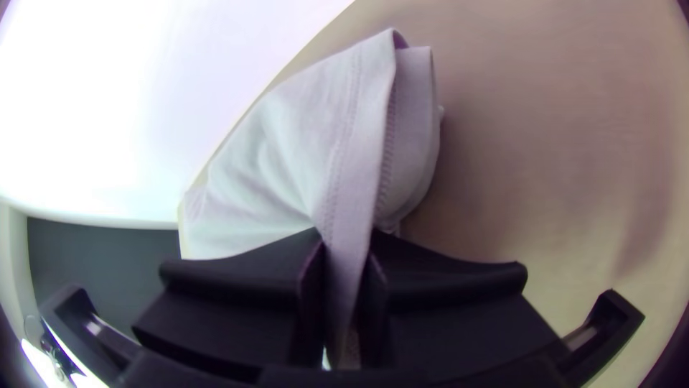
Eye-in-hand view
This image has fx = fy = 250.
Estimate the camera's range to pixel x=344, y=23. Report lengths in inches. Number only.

5.9

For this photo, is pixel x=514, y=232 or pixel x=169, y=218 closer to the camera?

pixel x=514, y=232

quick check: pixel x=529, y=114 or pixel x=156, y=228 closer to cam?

pixel x=529, y=114

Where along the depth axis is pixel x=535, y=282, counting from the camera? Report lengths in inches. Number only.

2.5

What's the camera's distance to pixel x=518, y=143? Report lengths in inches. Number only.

3.0

